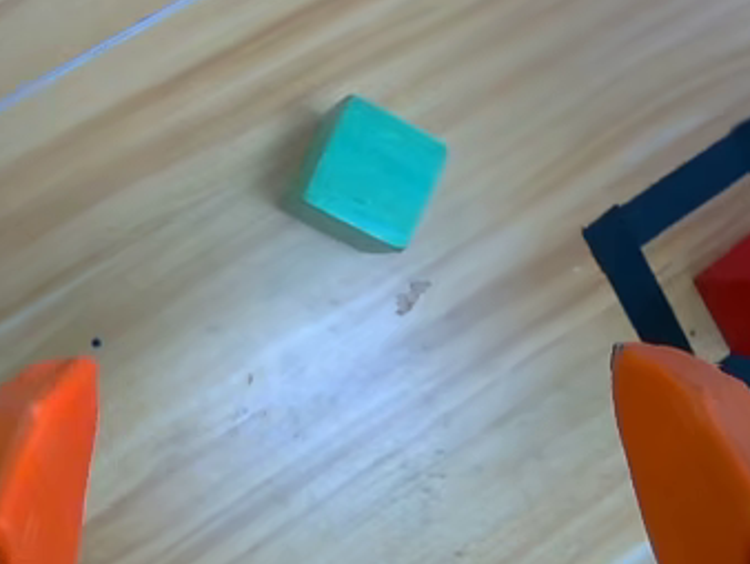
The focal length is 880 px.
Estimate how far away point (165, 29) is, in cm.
31.8
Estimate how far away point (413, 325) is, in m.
0.346
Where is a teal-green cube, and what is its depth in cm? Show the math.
Location: (371, 172)
Edges: (311, 149), (425, 206)
Span in pixels = √((425 − 311)² + (206 − 149)²) = 127 px
True span ≈ 4.3 cm
Depth = focal length × true span / span in pixels = 880 × 4.3 / 127 = 29.8 cm
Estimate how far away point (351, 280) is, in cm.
34.0
